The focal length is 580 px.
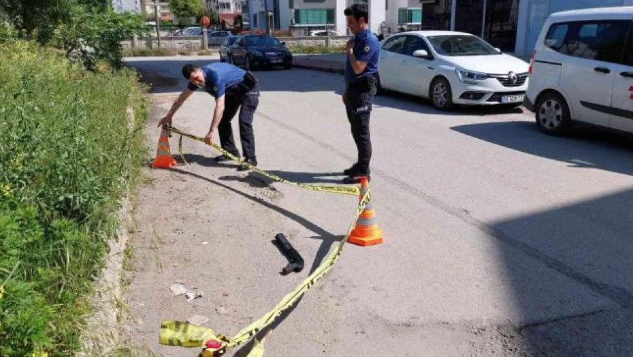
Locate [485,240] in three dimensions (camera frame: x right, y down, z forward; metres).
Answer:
(1.46, 0.53, 5.01)

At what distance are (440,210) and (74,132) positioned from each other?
346cm

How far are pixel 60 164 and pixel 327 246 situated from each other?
218cm

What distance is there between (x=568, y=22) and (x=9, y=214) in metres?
8.10

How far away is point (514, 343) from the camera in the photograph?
136 inches

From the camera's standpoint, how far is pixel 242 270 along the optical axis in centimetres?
452

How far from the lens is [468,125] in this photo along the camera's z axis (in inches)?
398

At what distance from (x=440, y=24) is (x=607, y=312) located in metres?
27.5

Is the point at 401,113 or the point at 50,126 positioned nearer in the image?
the point at 50,126

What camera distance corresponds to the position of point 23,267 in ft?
11.1

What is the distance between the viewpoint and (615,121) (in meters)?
7.86

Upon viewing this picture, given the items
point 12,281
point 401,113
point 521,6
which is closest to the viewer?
point 12,281

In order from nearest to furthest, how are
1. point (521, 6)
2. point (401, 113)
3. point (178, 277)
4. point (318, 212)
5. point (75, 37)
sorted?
point (178, 277)
point (318, 212)
point (401, 113)
point (75, 37)
point (521, 6)

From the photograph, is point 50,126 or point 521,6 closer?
point 50,126

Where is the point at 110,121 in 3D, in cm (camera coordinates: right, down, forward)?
(-249, -69, 711)

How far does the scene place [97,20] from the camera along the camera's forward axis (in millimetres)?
15044

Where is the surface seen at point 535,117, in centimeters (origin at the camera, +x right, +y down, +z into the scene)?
(363, -101, 960)

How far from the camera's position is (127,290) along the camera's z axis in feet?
13.8

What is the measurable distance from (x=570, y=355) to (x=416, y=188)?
132 inches

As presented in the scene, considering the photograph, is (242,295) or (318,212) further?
(318,212)

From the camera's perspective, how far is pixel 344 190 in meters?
5.78

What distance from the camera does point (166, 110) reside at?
13036 millimetres

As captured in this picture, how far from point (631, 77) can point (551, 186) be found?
2.33 meters
